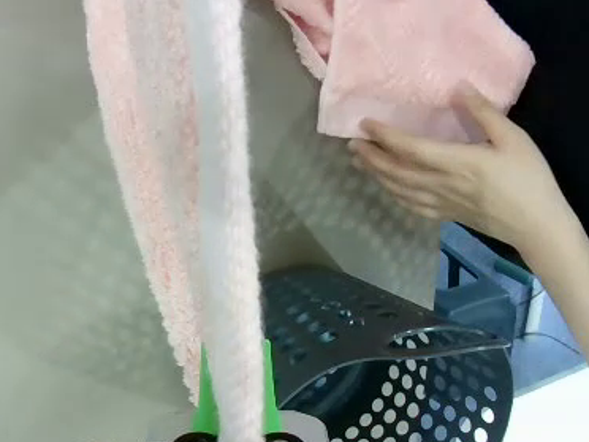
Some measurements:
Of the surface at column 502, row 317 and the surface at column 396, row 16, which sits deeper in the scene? surface at column 502, row 317
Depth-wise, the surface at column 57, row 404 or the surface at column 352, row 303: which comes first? surface at column 352, row 303
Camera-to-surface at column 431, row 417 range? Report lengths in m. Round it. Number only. 0.51
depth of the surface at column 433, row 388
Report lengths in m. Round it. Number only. 0.52
